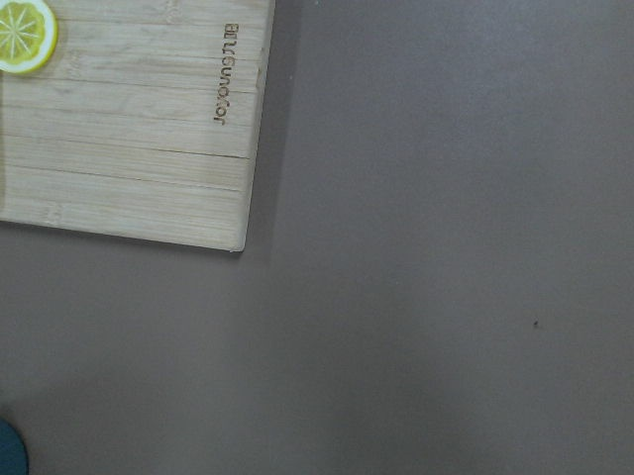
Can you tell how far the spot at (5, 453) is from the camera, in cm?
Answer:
34.3 centimeters.
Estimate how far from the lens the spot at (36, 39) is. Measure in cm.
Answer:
33.4 centimeters.
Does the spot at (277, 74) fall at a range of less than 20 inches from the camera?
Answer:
Yes.
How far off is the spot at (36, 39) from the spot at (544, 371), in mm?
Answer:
422 millimeters.
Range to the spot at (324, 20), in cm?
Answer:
32.1 centimeters.
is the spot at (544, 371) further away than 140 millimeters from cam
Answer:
Yes.
